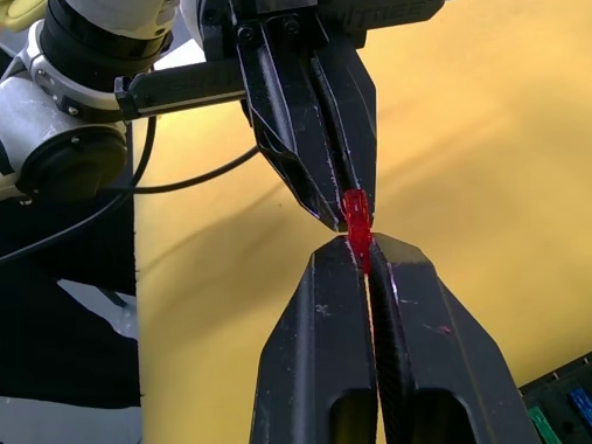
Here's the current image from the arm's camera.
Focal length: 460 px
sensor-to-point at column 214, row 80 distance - 15 cm
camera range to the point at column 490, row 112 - 30 cm
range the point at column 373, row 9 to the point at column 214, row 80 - 6 cm
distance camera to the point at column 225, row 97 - 15 cm
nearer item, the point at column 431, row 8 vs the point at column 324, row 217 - The point at column 324, row 217
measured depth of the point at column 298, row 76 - 13 cm
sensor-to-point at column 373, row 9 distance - 14 cm
